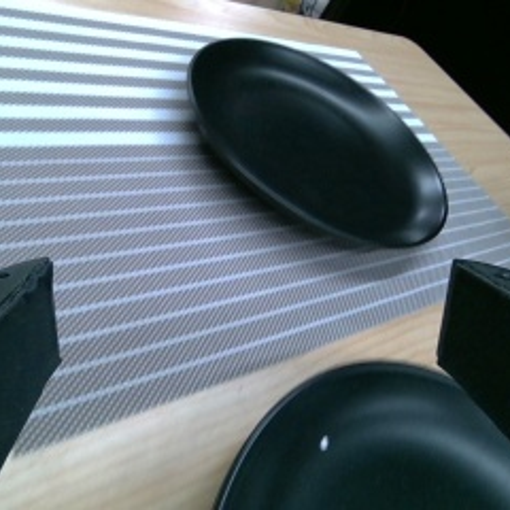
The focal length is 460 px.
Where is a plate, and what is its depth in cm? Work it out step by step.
Location: (315, 143)
Edges: (191, 60), (440, 227)
Apparent size = sqrt((440 - 191)^2 + (227 - 60)^2) = 300 px
Actual size: about 20.6 cm
Distance from the camera = focal length * actual size / apparent size = 460 * 20.6 / 300 = 31.6 cm
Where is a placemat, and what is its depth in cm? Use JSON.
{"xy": [202, 290], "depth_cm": 23.6}
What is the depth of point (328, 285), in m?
0.276
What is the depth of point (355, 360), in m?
0.250
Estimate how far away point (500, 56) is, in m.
1.121
